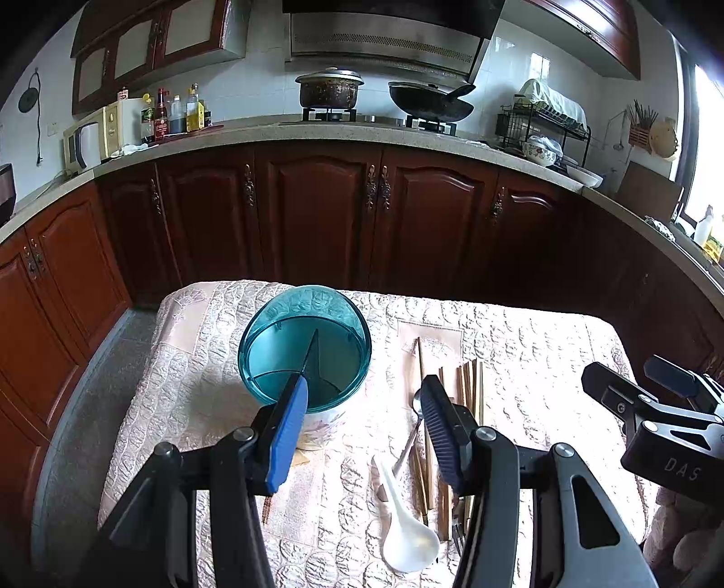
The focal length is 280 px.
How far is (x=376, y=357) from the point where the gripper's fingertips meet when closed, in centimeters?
25.2

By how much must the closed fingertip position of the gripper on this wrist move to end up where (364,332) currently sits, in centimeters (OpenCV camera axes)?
(0.3, -1.5, 12.1)

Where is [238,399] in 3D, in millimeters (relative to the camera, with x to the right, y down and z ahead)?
(-153, 110, 308)

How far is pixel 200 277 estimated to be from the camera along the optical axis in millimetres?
1005

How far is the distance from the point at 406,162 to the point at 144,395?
0.856 metres

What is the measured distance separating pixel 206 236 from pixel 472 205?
95.6 cm

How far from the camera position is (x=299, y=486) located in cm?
24.1

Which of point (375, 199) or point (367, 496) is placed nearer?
point (367, 496)

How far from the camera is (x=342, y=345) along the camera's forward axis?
0.266 meters

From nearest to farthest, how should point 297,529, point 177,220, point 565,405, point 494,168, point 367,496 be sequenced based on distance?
point 297,529 → point 367,496 → point 565,405 → point 494,168 → point 177,220

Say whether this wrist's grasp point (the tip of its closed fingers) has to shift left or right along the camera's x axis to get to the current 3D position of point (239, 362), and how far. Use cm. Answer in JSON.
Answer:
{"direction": "left", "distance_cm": 10.6}

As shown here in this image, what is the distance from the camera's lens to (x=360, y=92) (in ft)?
3.297

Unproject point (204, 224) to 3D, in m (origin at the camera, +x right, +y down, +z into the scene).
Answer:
(-0.569, -0.314, 0.858)

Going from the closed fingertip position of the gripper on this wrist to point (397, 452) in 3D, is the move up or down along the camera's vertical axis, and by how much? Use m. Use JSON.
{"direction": "down", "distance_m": 0.125}

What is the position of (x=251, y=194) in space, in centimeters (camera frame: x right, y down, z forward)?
(-36.0, -38.1, 80.3)

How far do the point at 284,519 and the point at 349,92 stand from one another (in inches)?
44.13

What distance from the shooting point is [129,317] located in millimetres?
1066

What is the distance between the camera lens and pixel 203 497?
0.677 feet

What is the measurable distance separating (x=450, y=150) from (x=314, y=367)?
764 millimetres

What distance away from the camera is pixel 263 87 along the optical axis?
95.5 centimetres

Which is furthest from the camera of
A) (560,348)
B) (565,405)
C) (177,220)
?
(177,220)

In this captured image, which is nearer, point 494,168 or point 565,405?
point 565,405

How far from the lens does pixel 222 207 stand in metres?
0.826

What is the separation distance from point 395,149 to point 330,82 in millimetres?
359

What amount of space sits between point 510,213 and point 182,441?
1.075m

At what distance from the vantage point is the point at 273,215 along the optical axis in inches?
33.72
